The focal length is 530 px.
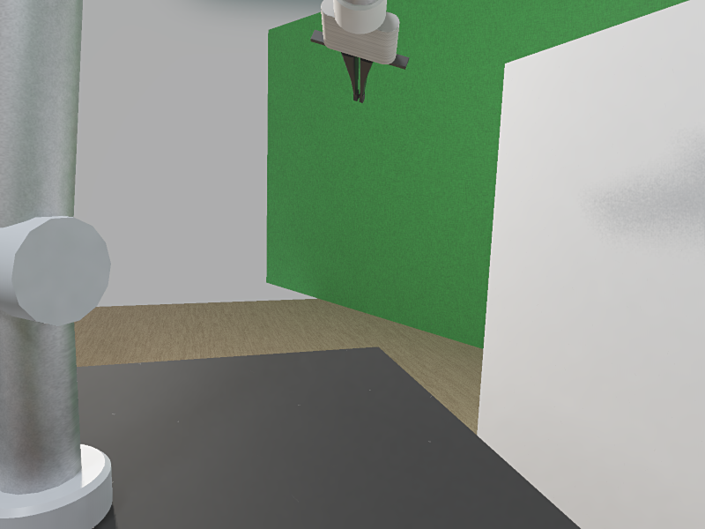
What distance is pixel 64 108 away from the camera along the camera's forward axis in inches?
13.24

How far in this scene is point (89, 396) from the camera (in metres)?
0.586

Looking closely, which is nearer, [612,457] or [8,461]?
[8,461]

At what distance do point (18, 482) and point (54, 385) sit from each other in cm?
6.7

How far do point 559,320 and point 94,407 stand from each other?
0.562 meters

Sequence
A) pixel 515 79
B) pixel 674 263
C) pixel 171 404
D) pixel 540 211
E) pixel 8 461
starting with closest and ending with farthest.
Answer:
pixel 8 461 → pixel 674 263 → pixel 171 404 → pixel 540 211 → pixel 515 79

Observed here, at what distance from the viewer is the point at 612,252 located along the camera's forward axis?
599mm

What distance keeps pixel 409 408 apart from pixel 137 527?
0.987ft

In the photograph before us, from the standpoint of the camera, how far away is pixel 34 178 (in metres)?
0.326

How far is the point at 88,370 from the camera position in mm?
660

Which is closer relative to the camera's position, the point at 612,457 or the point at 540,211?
the point at 612,457

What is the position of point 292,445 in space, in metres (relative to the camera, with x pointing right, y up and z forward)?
(-0.056, -0.169, 0.493)

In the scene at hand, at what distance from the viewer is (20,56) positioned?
317 mm

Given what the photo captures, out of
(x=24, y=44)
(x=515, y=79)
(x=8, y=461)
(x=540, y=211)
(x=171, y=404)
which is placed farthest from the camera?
(x=515, y=79)

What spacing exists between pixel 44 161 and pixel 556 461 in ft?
2.207

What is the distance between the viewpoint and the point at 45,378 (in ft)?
1.127

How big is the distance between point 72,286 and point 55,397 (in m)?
0.076

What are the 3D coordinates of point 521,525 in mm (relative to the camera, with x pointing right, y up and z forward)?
(124, -192, 389)

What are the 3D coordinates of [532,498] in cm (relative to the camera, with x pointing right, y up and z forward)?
(14.4, -18.7, 42.2)

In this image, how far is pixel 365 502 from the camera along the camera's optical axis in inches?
16.10

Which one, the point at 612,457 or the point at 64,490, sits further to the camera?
the point at 612,457

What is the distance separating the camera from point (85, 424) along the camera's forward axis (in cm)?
52.0

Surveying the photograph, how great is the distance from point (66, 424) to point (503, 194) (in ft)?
2.133
